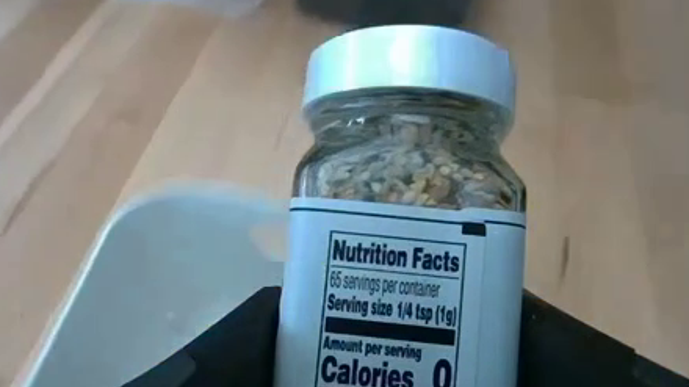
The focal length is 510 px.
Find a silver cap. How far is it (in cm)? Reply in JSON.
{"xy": [407, 69], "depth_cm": 8.7}
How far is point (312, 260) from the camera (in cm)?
8.6
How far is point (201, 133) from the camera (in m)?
0.306
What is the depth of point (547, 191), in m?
0.285
